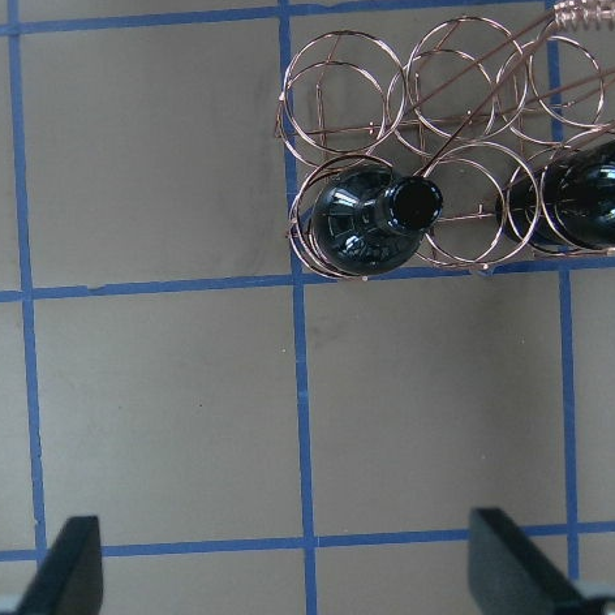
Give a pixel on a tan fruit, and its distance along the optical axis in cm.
Not found
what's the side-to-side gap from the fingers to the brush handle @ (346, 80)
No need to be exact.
Brush handle not found
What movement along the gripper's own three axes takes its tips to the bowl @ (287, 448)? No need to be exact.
Not in this picture
